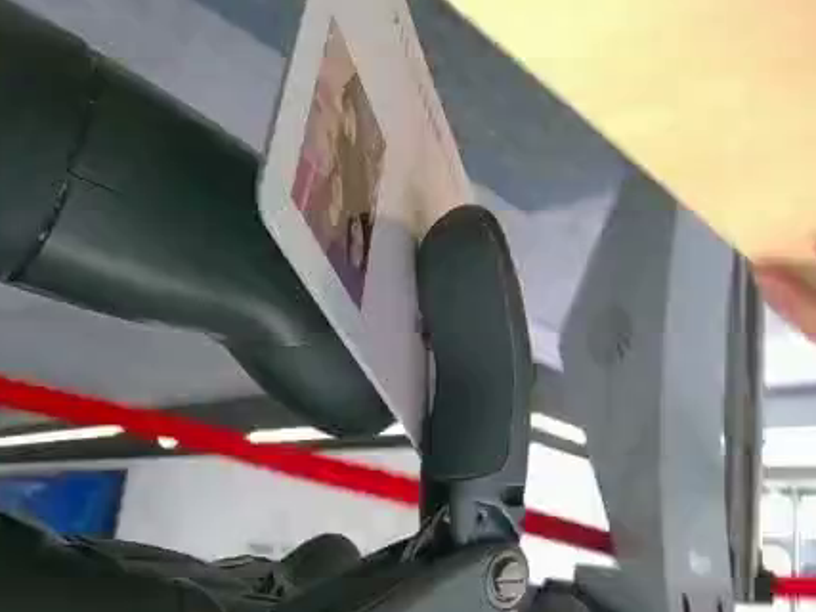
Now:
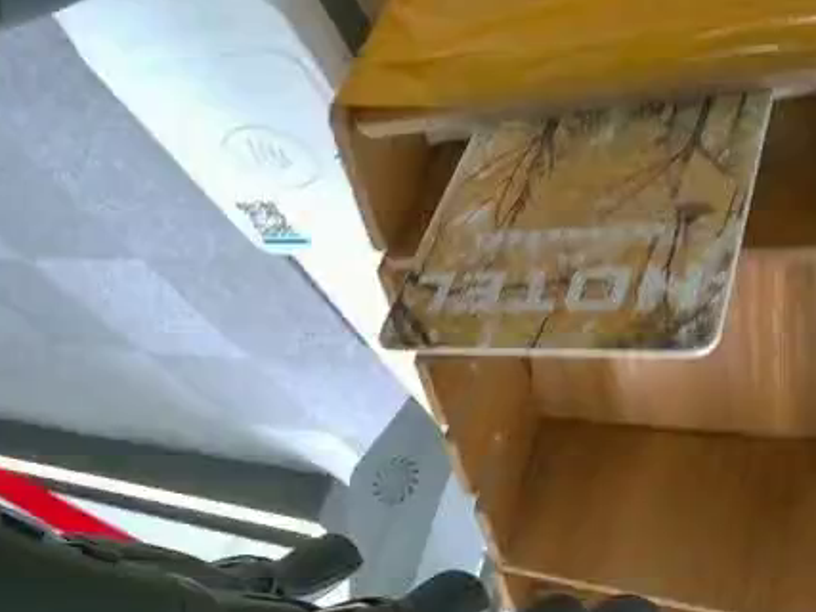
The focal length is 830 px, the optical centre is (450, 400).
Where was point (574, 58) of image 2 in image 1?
out of view
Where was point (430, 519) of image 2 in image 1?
[659, 365]
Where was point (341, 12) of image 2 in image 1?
out of view
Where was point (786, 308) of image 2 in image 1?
out of view
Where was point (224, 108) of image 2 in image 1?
out of view
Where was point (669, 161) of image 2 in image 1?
out of view
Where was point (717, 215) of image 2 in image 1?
out of view
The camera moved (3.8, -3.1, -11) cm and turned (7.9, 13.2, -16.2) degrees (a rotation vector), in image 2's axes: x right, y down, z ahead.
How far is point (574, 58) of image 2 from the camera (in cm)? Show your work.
In image 1: out of view, so can't triangulate
Depth ≈ 14.6 cm
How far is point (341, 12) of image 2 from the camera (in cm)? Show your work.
In image 1: out of view, so can't triangulate
Depth ≈ 21.5 cm
